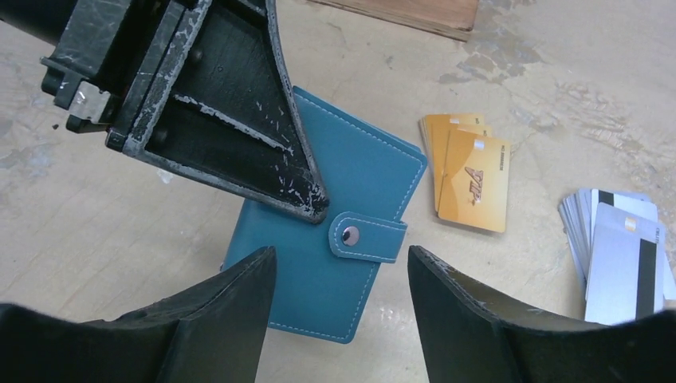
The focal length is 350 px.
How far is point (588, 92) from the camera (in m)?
0.34
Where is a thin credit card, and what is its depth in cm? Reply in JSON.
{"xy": [473, 205], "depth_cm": 27.9}
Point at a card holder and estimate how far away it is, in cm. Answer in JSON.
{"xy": [332, 253], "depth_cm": 16.5}
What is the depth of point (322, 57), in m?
0.34
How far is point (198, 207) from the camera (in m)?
0.28
